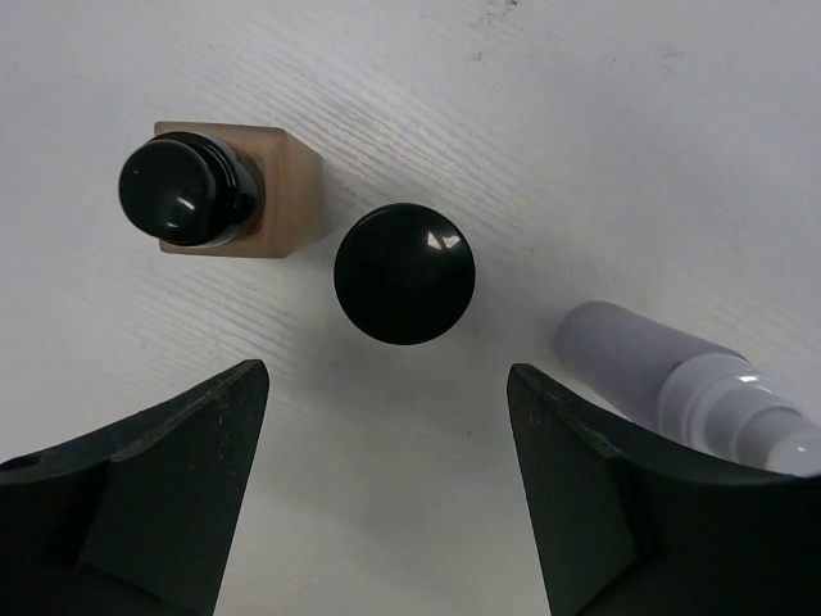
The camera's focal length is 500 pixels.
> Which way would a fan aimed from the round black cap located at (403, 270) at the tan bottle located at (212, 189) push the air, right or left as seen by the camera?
left
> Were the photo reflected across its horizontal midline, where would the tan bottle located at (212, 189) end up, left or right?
left
